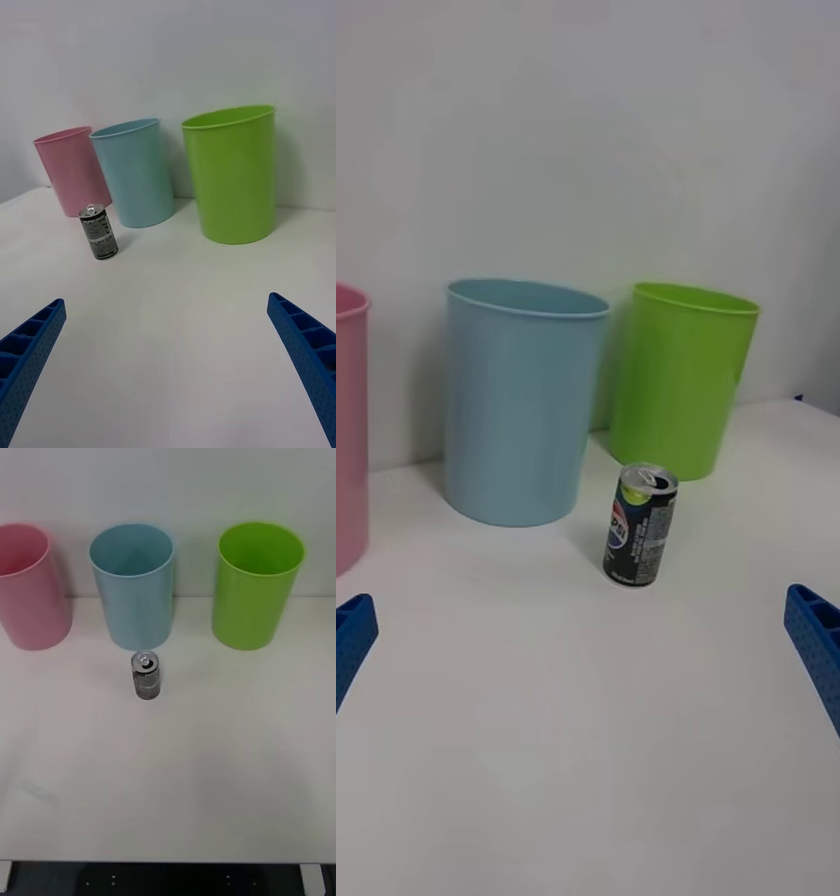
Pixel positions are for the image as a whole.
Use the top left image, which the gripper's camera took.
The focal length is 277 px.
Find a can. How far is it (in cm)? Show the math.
Location: (97, 232)
Endpoints: (89, 205), (108, 258)
Span in the image = √((108 - 89)² + (258 - 205)²) = 56 px
Actual span ≈ 11.5 cm
Distance = focal length · actual span / span in the image = 277 · 11.5 / 56 = 56.9 cm
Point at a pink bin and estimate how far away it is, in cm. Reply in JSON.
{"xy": [69, 170], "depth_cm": 72.7}
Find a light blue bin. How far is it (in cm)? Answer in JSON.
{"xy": [136, 172], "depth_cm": 59.3}
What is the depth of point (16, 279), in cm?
56.4
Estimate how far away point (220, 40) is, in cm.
51.3
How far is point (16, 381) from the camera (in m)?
0.09
